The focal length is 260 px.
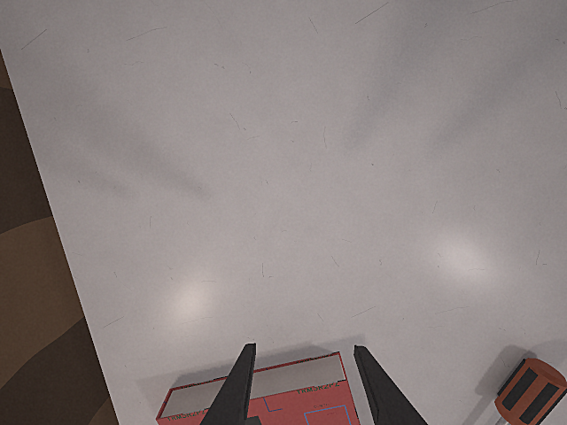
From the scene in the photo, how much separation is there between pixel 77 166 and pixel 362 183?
0.641ft

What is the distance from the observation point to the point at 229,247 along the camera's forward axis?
0.19m

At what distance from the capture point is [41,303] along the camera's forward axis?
0.35m

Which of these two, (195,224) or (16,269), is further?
(16,269)

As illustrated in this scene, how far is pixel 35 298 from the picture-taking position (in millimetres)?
341

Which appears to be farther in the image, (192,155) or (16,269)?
(16,269)

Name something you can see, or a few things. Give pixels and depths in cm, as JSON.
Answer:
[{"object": "screwdriver", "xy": [530, 393], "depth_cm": 20.0}]

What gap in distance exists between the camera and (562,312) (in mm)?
203

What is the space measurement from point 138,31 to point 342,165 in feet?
0.49

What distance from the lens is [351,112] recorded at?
166mm

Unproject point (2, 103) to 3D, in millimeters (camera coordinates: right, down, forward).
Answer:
(-338, -131, 313)

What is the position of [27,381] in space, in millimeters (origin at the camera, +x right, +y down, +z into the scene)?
(-319, 210, 325)

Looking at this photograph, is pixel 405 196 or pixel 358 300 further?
pixel 358 300

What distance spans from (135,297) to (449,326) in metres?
0.25

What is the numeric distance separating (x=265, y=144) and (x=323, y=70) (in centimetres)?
5.7

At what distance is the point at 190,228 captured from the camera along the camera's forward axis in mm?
190

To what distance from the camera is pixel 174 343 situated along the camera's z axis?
218mm

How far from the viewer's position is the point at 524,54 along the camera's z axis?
0.509 feet
